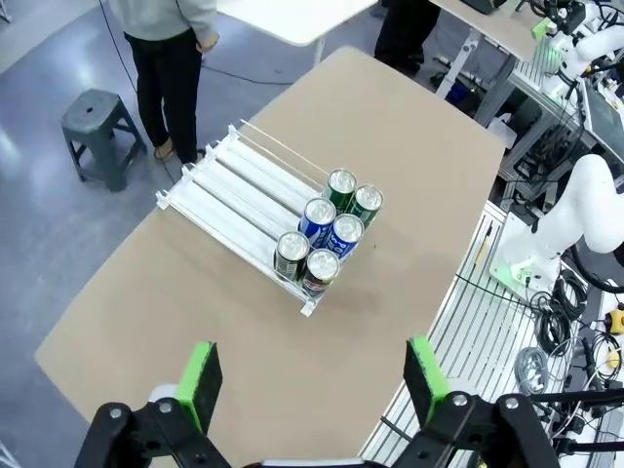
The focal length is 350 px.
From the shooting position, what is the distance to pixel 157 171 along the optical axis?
171.0 cm

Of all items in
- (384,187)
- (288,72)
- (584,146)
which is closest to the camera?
(384,187)

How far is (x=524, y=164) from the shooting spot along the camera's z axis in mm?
1926

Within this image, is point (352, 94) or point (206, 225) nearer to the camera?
point (206, 225)

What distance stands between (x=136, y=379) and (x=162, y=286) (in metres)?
0.183

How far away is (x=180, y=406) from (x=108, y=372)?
57.6 centimetres

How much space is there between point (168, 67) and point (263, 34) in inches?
61.61

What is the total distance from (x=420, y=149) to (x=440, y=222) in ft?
0.693

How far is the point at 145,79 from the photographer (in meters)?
1.230

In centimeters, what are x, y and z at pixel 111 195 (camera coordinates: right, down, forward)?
(-105.1, -21.2, 160.4)

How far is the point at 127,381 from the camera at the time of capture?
52.9cm

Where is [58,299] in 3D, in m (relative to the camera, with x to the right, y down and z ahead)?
(-1.207, 0.300, 1.330)

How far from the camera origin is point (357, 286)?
0.681 m

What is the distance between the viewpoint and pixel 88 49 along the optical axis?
79.41 inches

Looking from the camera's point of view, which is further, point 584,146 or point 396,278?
point 584,146

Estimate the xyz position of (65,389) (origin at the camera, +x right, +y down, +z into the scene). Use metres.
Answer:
(-0.465, 0.286, 0.493)

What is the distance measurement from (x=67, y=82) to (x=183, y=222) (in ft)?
7.122

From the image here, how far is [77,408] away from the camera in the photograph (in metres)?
0.484

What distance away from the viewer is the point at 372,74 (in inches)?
37.83

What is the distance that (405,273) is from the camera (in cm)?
71.0

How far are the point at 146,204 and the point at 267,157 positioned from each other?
3.704 ft

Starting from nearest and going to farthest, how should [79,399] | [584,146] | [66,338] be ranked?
[79,399]
[66,338]
[584,146]

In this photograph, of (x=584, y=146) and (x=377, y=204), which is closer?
(x=377, y=204)
